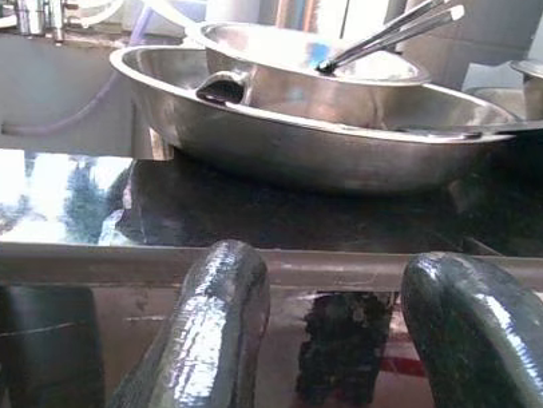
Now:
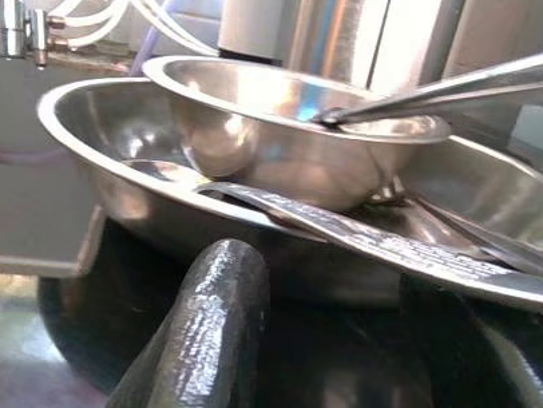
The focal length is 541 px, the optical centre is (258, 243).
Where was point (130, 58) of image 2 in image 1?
[125, 35]
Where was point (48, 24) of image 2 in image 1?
[64, 6]
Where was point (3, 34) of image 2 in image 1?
[26, 15]
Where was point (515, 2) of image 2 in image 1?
out of view
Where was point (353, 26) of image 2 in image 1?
out of view
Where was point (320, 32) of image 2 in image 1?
[298, 5]
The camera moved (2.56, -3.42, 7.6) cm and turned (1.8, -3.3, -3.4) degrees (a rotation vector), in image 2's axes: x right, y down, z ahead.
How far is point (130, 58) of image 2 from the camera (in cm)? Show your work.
Match in image 1: (125, 35)
Lens distortion: small
Without the rotation = (125, 35) rotated by (-1.8, 3.3, 3.4) degrees = (171, 50)
Disparity in x = 171 − 130 = 41 px
Pixels from centre = 171 − 258 = -87 px
Depth = (focal length × move right − pixels from centre × move ahead) ÷ disparity = (541 × 2.56 − (-87) × 7.6) ÷ 41 = (1384.96 − (-661.2)) ÷ 41 = 2046.16 ÷ 41 = 49.9 cm
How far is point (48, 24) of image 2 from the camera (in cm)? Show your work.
Match in image 1: (64, 6)
Lens distortion: small
Without the rotation = (64, 6) rotated by (-1.8, 3.3, 3.4) degrees = (114, 20)
Disparity in x = 114 − 48 = 66 px
Pixels from centre = 114 − 258 = -144 px
Depth = (focal length × move right − pixels from centre × move ahead) ÷ disparity = (541 × 2.56 − (-144) × 7.6) ÷ 66 = (1384.96 − (-1094.4)) ÷ 66 = 2479.36 ÷ 66 = 37.6 cm
